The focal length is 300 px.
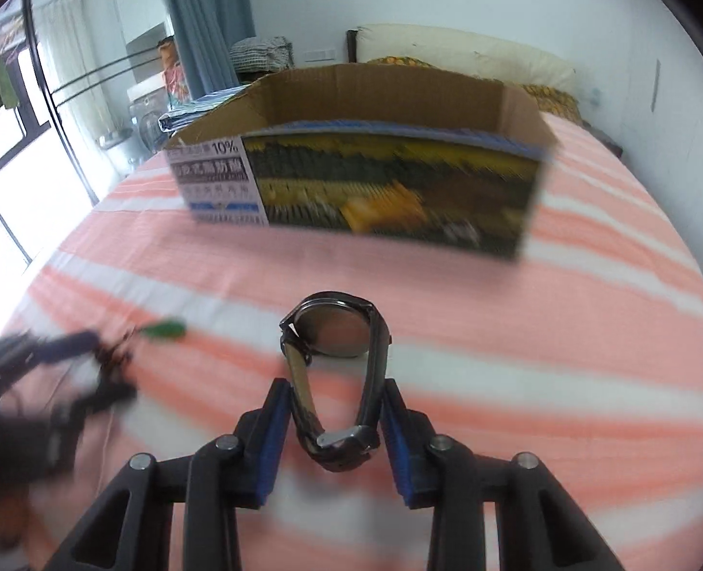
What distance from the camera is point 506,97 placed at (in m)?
0.237

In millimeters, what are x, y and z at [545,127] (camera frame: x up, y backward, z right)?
(117, -160, 142)

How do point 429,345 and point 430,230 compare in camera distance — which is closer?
point 429,345

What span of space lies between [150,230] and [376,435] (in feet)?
0.928

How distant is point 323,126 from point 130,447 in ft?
0.681

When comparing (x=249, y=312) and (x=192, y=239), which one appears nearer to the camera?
(x=249, y=312)

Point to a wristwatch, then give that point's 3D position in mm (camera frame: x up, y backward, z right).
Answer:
(336, 335), at (-23, -135, -7)

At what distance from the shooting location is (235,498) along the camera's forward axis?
0.180 feet

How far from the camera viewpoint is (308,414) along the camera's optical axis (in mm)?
97

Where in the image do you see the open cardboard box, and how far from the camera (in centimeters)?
(363, 181), 17.0 centimeters

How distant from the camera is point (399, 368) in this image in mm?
140

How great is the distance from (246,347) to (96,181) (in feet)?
10.305

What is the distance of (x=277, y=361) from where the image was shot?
14.6cm

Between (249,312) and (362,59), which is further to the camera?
(362,59)

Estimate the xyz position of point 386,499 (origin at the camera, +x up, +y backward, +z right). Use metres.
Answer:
(-0.087, -0.099, 0.016)

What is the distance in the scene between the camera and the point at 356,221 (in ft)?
0.643

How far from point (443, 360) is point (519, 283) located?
0.262ft

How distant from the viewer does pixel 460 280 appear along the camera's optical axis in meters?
0.175

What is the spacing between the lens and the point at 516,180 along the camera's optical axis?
138 mm
